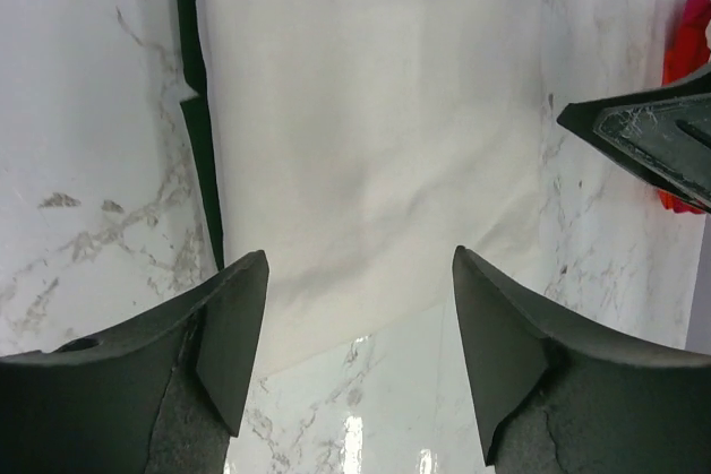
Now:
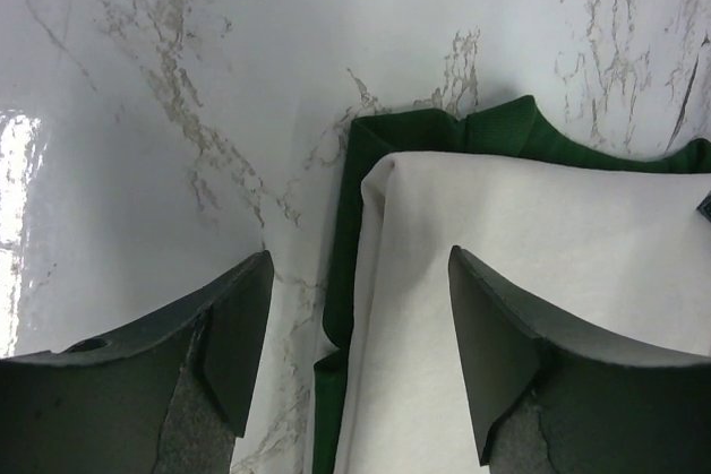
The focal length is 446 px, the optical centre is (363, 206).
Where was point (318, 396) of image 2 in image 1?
[190, 131]
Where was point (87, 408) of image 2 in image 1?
on the gripper
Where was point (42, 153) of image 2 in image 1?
out of view
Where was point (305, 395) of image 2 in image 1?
[188, 152]
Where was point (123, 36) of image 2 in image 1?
out of view
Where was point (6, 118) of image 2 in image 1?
out of view
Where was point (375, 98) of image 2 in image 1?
out of view
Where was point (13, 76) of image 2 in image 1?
out of view
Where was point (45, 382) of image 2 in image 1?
on the gripper
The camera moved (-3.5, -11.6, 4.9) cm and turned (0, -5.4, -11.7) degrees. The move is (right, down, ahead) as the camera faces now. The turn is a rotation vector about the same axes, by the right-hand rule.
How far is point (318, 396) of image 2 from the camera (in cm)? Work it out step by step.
In image 1: (190, 131)
Lens distortion: small
Corrected for the turn = (190, 131) rotated by (0, 5.4, 11.7) degrees = (255, 105)
Disparity in y = 105 − 396 = -291 px
Pixels from centre = 105 − 206 = -101 px
Depth = (focal length × move down − pixels from centre × move ahead) ÷ disparity = (446 × (-11.6) − (-101) × 4.9) ÷ (-291) = (-5173.6 − (-494.9)) ÷ (-291) = -4678.7 ÷ (-291) = 16.1 cm
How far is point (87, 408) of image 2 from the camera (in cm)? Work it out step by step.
In image 1: it moves with the camera, so can't triangulate
Depth ≈ 5.2 cm
